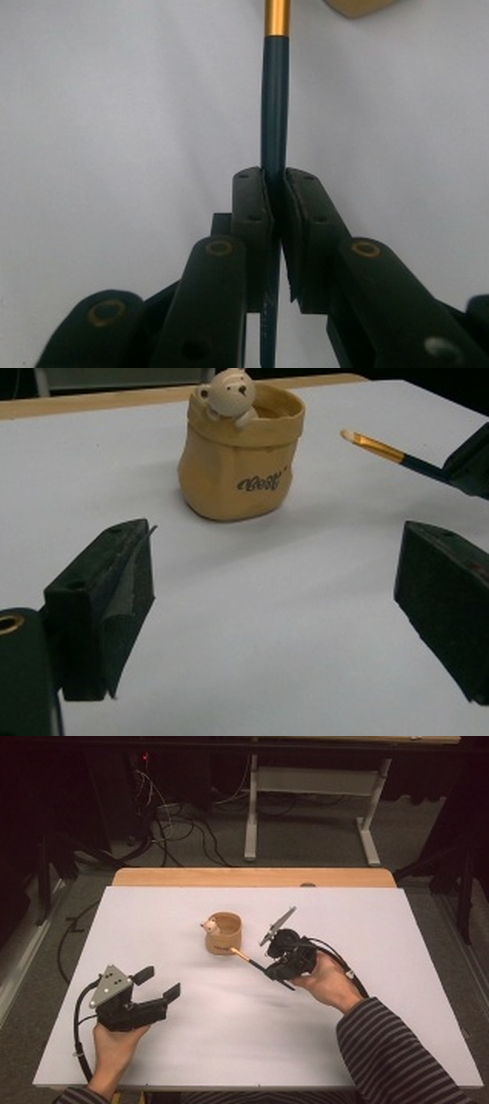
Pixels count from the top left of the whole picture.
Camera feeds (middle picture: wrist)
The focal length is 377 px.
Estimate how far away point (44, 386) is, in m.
1.46
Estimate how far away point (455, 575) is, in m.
0.08
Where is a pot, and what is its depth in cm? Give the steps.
Location: (241, 468)
Endpoints: (224, 521), (253, 380)
Size in pixels = √((253 − 224)² + (521 − 380)²) = 144 px
Real size ≈ 9.5 cm
Distance from the camera = focal length × real size ÷ size in pixels = 377 × 9.5 ÷ 144 = 24.9 cm
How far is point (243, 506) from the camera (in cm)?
26.0
